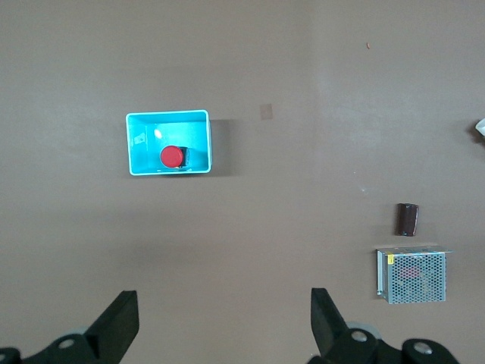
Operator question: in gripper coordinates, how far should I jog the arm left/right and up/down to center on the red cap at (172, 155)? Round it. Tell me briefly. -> It's 5in to the left and 3in up.
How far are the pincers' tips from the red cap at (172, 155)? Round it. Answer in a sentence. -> Distance from the claw tips to the red cap at (172, 155) is estimated at 15in.
